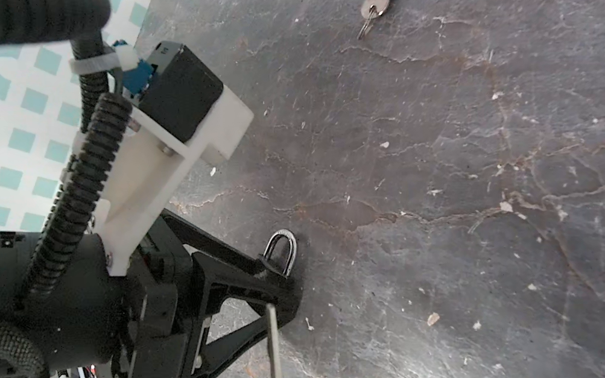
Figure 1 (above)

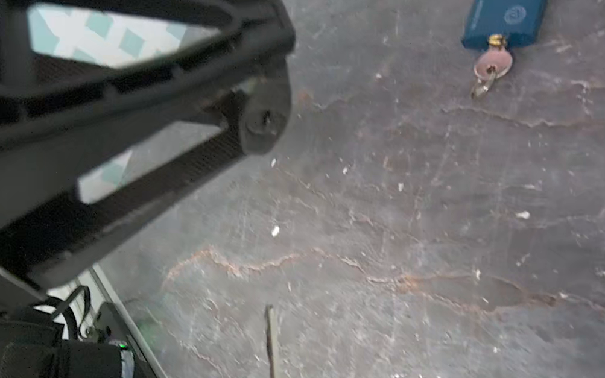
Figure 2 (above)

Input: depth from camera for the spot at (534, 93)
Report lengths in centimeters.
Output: 22.1
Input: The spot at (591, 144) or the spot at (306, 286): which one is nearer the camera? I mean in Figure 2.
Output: spot at (591, 144)
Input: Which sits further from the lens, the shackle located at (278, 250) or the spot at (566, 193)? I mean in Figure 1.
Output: shackle located at (278, 250)
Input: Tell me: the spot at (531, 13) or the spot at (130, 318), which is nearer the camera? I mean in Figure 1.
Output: spot at (130, 318)
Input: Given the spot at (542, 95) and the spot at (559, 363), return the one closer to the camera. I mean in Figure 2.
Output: spot at (559, 363)
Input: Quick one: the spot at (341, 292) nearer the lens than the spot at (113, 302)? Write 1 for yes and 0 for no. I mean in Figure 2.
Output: 1
